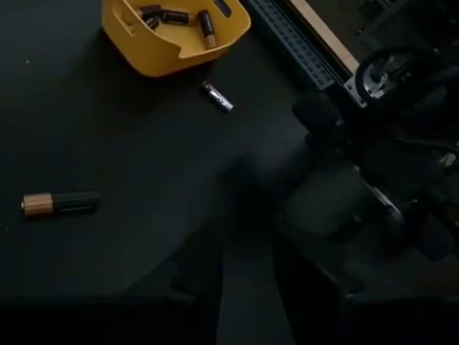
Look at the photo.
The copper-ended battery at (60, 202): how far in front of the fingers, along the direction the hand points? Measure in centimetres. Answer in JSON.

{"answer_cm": 9.7}

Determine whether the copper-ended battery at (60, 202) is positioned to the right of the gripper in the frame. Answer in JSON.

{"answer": false}

